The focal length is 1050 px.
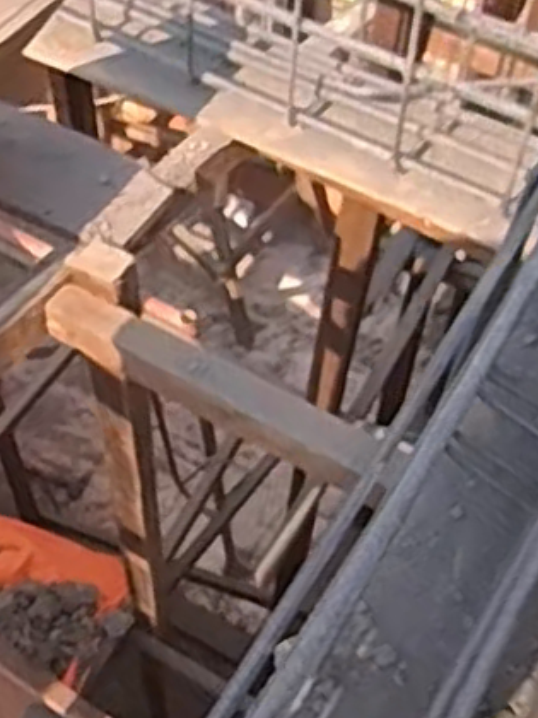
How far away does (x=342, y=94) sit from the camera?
1357 mm

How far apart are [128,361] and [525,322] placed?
1.469ft

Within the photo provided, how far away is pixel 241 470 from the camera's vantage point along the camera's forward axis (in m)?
2.35

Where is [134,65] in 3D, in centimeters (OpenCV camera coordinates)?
(-18.5, -40.0, 143.4)

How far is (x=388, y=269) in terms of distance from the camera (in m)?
2.83

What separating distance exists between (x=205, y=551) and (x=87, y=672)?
1.424ft

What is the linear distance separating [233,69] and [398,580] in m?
0.74

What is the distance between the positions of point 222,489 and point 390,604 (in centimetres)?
137.4

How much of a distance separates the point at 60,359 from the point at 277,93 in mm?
1386

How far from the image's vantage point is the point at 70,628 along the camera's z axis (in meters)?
2.05

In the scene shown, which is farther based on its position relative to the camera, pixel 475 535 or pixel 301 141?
pixel 301 141

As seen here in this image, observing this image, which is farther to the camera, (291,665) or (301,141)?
(301,141)

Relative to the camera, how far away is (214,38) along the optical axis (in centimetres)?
136.7

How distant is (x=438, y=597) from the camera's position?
39.75 inches

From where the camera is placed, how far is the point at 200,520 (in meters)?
2.34

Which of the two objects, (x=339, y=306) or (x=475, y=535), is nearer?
(x=475, y=535)

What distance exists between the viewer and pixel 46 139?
1.36 metres

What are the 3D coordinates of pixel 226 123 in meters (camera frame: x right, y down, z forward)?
(-0.057, -0.308, 1.381)

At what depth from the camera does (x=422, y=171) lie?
4.228 feet

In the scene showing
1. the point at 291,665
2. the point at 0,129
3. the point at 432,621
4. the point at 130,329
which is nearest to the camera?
the point at 291,665

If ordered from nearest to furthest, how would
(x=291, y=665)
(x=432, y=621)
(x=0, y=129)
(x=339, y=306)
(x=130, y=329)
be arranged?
(x=291, y=665) → (x=432, y=621) → (x=130, y=329) → (x=0, y=129) → (x=339, y=306)

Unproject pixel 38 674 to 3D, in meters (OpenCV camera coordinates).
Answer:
(-0.403, 0.550, 1.799)

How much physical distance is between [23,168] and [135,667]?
1098mm
